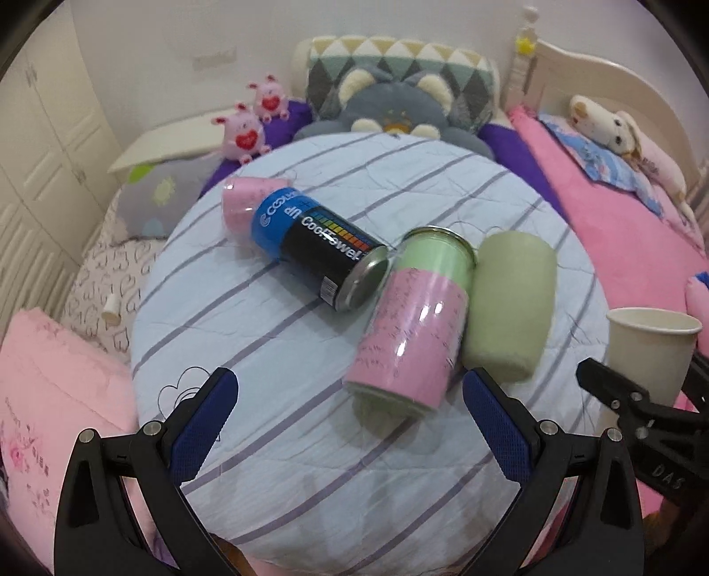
Does the pink can at (x=407, y=351) measure wider than 10 cm?
[A] Yes
[B] No
[B]

Relative to the photo, should the pale green roll at (x=513, y=290) be pushed down or up so it arrives at the pink cup at (x=242, y=195)?
[A] up
[B] down
[A]

Looking at the pink can at (x=407, y=351), would the pink cup at (x=242, y=195) have to come closer to the camera or go farther from it to end up there?
[A] farther
[B] closer
[B]

Look at the pink cup at (x=242, y=195): is the pink can at (x=407, y=351) to its left or its right in the photo?
[A] right
[B] left
[A]

Right or left: which way would the pale green roll at (x=513, y=290) need to move to be horizontally centred in the frame?
[A] left
[B] right
[A]

